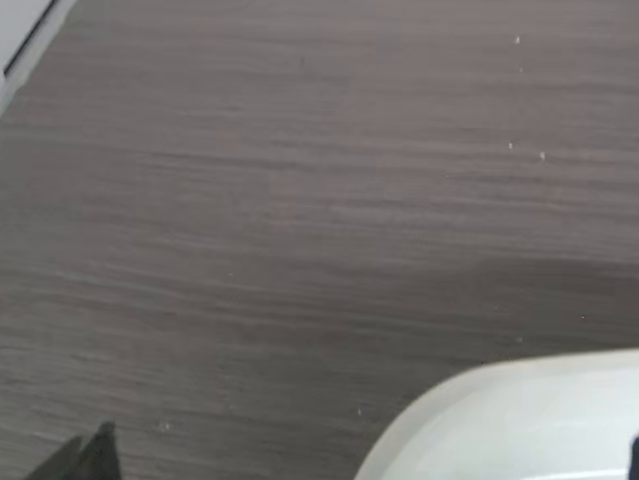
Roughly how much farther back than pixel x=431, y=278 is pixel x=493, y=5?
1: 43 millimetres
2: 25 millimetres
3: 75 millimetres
3
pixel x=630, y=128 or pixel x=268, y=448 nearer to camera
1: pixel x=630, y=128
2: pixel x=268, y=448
2
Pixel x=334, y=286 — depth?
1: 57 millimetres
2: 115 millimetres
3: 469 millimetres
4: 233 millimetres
4
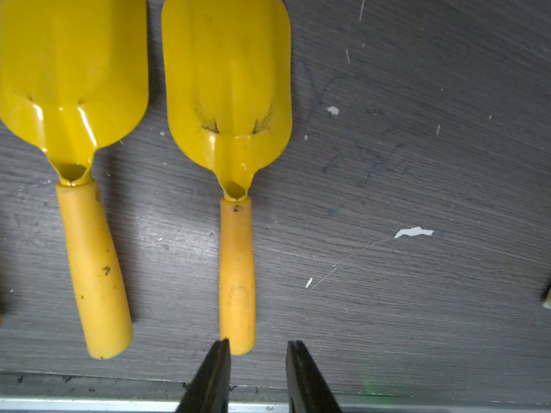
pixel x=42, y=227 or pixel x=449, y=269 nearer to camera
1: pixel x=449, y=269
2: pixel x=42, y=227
2
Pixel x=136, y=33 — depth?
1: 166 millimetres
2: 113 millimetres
2
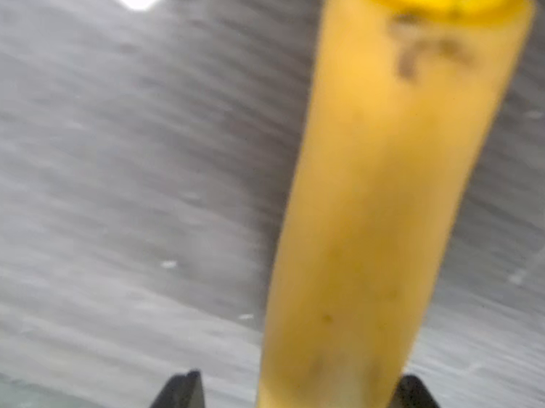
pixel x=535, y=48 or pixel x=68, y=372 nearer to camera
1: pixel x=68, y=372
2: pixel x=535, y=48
2
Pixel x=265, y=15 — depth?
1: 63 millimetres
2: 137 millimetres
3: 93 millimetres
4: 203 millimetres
1
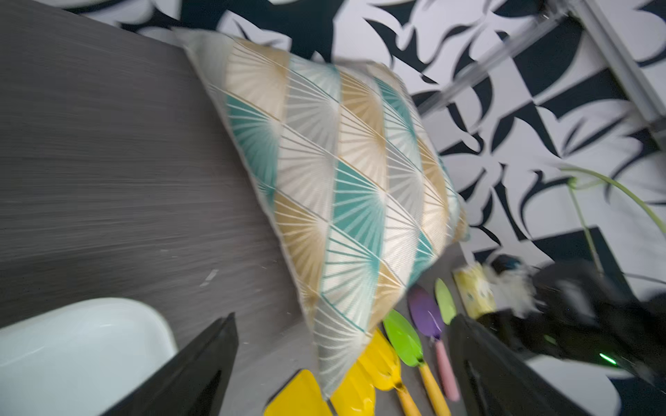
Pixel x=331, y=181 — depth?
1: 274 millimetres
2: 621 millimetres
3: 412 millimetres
1
